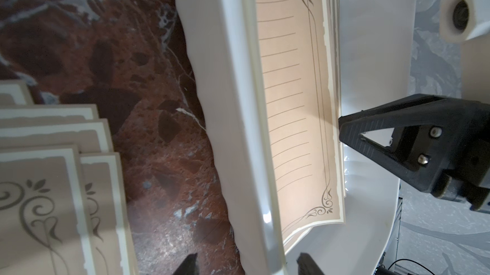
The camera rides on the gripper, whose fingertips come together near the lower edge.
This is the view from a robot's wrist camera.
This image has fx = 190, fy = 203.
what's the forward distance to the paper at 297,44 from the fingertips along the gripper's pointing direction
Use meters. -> About 0.142 m, forward only.
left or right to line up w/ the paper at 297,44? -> Looks like right.
